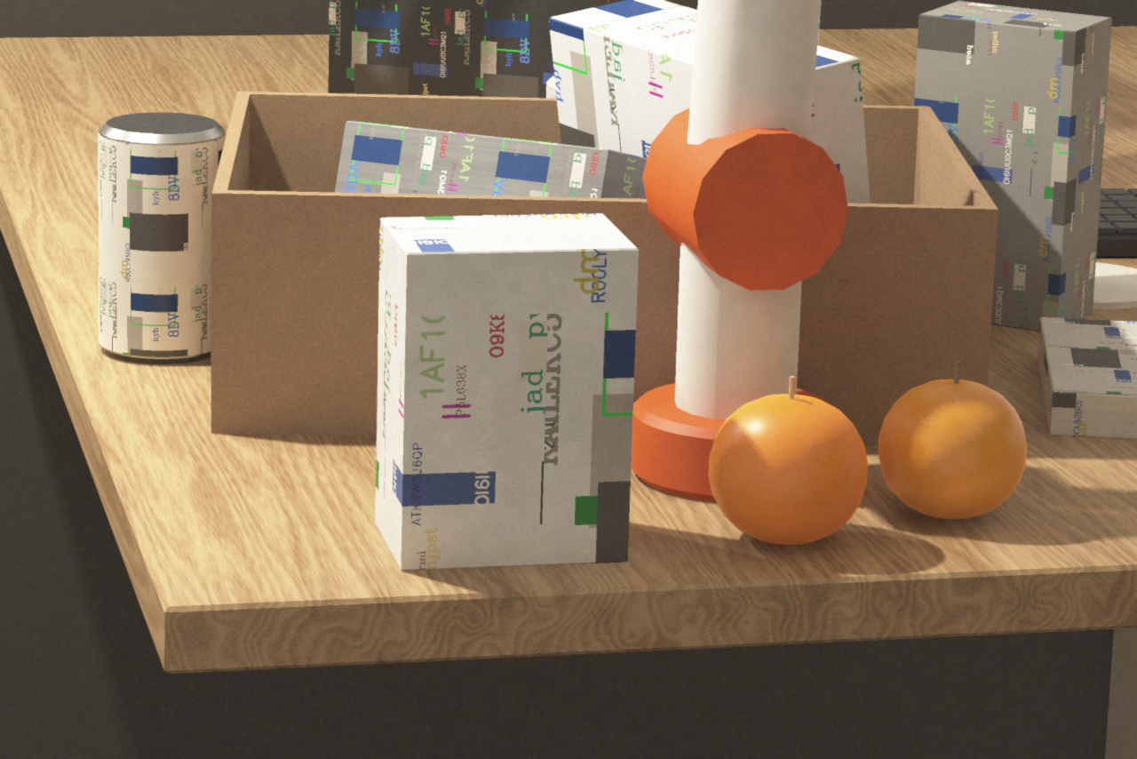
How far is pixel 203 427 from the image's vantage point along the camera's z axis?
188.0 centimetres

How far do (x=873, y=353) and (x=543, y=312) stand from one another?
0.896ft

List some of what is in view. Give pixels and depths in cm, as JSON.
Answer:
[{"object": "can", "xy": [156, 235], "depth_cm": 197.2}]

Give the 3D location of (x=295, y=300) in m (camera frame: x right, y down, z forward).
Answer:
(-0.132, -0.038, 1.855)

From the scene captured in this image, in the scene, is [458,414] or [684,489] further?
[684,489]

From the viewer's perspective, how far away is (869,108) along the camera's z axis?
2.10 m

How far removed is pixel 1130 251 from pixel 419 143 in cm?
51.3

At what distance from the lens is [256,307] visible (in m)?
1.85

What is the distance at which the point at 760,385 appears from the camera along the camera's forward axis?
1.79 meters

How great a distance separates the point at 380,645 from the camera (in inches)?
64.47

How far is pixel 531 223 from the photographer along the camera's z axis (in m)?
1.69

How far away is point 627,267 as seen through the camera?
1655mm

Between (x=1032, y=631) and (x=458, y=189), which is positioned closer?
(x=1032, y=631)

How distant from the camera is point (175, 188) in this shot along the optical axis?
1967 millimetres

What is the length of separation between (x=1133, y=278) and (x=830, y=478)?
587 millimetres

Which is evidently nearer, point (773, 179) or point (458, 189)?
point (773, 179)

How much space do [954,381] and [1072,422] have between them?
16.8 cm

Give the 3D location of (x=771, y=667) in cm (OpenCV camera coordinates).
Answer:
(16.9, 24.0, 318.2)
